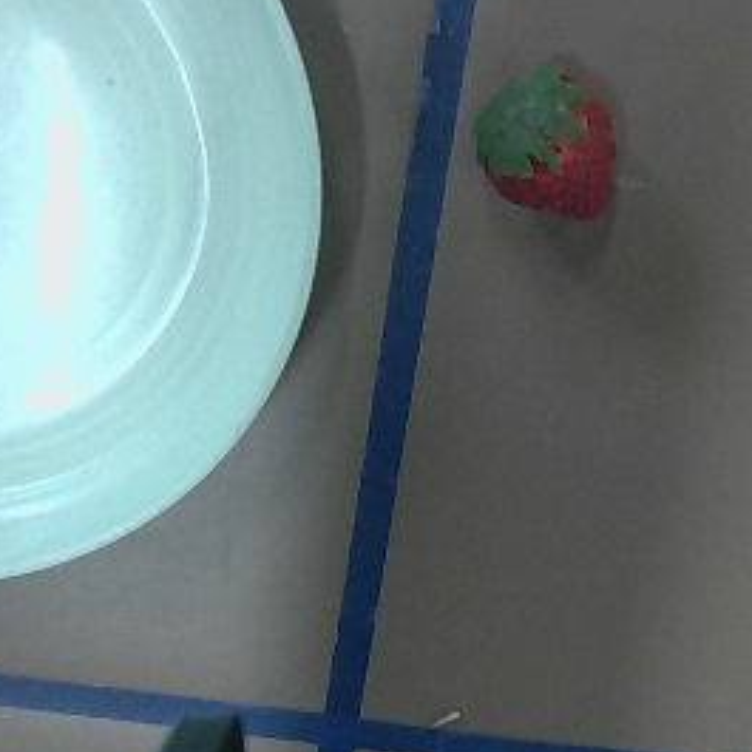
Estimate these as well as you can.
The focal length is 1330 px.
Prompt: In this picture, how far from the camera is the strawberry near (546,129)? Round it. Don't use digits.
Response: Thirty centimetres.

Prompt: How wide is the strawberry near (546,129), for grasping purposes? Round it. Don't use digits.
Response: Three centimetres.

